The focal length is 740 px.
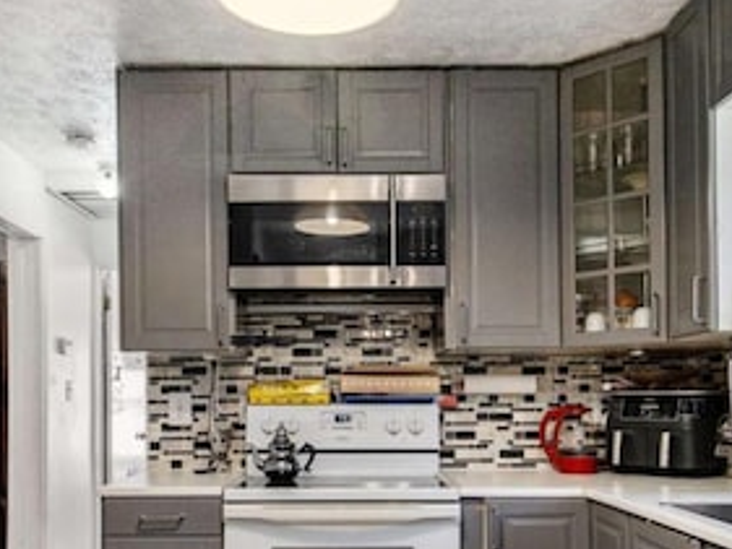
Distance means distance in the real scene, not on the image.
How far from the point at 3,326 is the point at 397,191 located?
221cm

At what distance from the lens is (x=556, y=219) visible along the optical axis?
2688mm

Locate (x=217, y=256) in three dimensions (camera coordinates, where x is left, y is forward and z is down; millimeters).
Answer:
(527, 2623, -51)

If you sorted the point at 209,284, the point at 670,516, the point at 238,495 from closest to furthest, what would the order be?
the point at 670,516
the point at 238,495
the point at 209,284

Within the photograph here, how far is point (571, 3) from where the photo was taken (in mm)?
2364

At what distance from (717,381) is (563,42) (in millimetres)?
1308

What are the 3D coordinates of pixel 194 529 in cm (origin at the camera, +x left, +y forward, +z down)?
(54, 220, 80)

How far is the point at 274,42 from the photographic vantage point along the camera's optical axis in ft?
8.44

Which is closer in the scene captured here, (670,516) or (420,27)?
(670,516)

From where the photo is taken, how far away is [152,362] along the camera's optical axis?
2.88 metres

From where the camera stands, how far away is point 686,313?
2.33 m

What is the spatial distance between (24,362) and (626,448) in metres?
2.77

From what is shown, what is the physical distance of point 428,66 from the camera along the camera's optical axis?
9.00 ft

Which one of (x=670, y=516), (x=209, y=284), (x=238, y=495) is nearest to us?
(x=670, y=516)

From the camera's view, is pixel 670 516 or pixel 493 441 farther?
pixel 493 441

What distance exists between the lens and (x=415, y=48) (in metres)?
2.61

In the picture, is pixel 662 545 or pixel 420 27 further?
pixel 420 27

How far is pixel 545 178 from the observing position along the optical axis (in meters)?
2.71

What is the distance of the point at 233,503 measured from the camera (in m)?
2.19

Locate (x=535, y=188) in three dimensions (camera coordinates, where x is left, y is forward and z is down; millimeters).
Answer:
(-595, 2703, -286)

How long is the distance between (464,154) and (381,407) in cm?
94

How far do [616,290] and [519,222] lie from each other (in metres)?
0.41

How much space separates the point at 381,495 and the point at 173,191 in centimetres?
129
